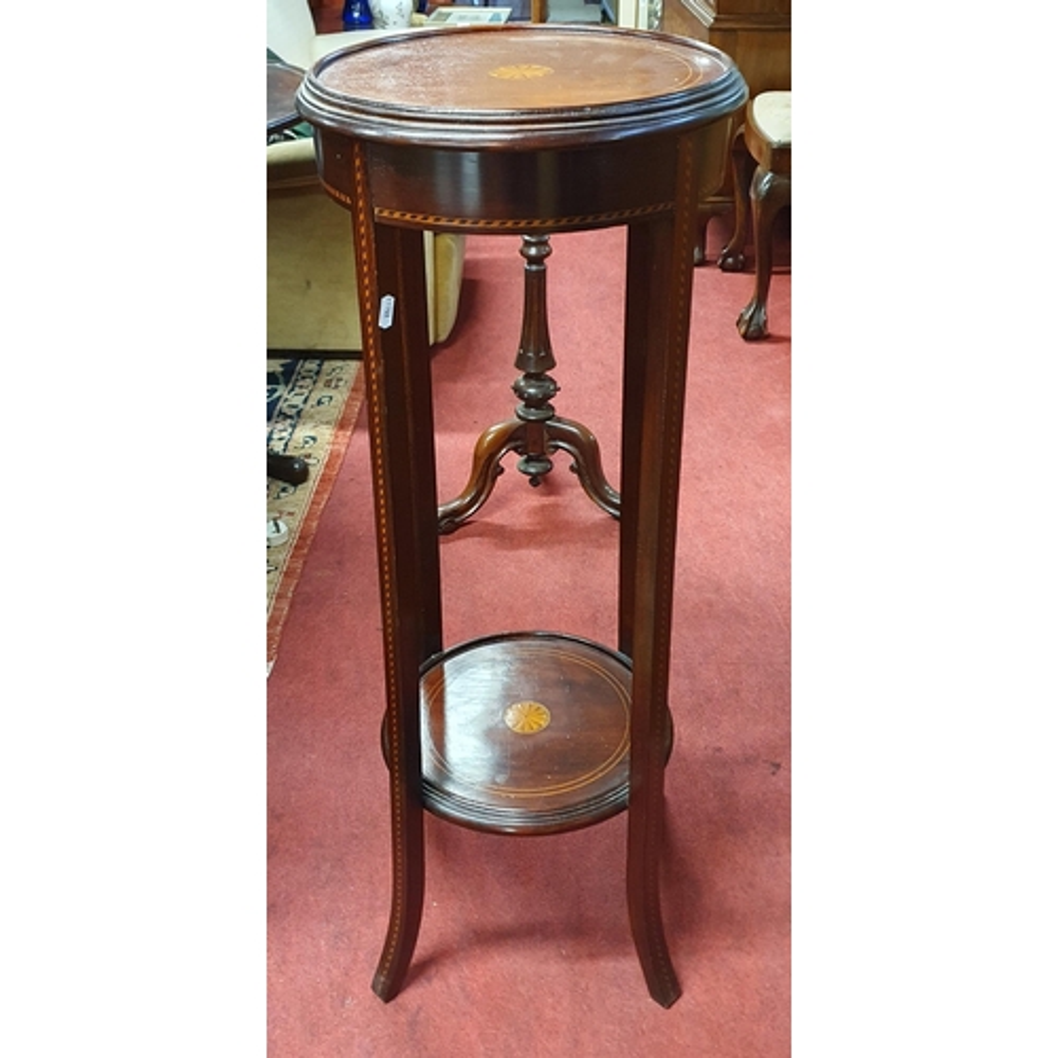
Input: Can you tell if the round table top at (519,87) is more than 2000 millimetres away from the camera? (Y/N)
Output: N
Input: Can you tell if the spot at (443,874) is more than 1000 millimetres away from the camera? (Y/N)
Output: Y
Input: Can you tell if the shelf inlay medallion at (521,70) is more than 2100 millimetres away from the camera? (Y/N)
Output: N
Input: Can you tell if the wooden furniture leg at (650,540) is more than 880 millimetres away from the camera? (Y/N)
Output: Y
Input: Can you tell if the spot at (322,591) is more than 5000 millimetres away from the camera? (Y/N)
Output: N
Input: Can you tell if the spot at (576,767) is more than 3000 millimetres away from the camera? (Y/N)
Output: N
